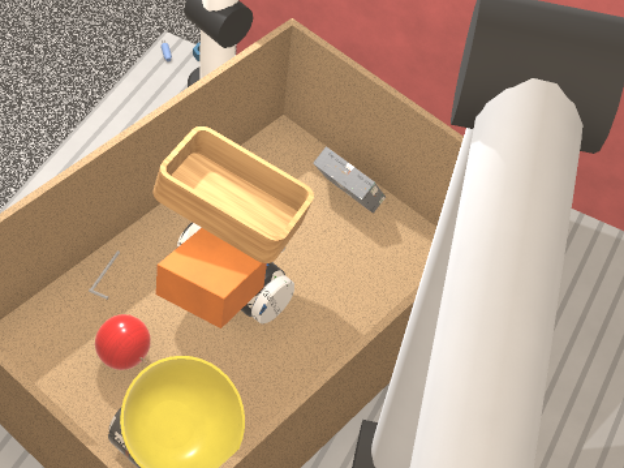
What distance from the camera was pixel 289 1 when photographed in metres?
1.917

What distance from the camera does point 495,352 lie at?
22.20 inches

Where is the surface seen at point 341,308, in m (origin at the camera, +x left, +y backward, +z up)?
(-0.038, -1.434, -0.093)

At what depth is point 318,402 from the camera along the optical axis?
1.194 meters

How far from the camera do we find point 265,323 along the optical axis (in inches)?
55.48

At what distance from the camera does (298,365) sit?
4.516ft

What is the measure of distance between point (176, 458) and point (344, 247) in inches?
16.19

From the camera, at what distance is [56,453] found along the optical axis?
47.03 inches

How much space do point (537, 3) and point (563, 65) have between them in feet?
0.154

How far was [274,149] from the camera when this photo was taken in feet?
5.211

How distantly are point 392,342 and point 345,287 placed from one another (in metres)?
0.190

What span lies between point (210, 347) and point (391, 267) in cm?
26.4

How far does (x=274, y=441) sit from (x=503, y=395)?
629 millimetres

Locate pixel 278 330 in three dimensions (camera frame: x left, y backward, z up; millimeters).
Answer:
(42, -1405, -119)

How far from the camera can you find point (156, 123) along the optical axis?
1.387 metres

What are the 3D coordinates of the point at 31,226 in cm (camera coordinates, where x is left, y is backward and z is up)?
(32.1, -131.2, 0.9)

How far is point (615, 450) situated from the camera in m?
1.348
